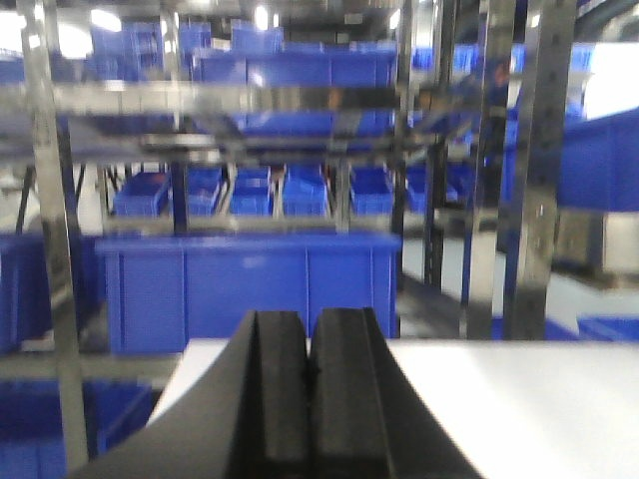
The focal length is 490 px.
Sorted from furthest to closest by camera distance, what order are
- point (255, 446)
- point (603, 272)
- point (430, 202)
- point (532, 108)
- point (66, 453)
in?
point (430, 202)
point (66, 453)
point (532, 108)
point (603, 272)
point (255, 446)

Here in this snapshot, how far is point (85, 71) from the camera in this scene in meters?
0.82

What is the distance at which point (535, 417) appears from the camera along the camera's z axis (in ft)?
1.68

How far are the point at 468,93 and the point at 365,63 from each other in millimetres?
428

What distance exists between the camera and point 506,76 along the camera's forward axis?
0.70m

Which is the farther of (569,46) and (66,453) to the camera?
(66,453)

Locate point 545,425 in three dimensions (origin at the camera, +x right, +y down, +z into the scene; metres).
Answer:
(0.240, 0.209, 0.501)

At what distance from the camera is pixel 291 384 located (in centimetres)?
9.0

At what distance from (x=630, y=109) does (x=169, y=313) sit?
72.4 cm

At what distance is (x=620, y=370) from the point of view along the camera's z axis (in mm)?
606

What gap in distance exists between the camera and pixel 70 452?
31.53 inches

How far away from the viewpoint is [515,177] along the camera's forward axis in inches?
30.14

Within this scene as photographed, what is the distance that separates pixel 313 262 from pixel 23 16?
533 mm

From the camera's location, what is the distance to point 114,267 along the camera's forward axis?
0.75 metres

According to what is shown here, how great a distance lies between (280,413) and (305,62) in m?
1.07

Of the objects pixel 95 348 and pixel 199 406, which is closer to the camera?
pixel 199 406

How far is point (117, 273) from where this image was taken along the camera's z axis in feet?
2.47

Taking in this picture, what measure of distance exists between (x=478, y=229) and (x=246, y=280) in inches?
14.00

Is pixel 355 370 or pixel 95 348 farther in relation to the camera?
pixel 95 348

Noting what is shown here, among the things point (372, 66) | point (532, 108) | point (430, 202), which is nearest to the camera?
point (532, 108)

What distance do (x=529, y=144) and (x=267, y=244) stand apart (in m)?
0.42

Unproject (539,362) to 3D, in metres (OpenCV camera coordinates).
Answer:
(0.293, 0.183, 0.628)

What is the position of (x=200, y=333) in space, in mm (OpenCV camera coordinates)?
(-161, 177, 751)
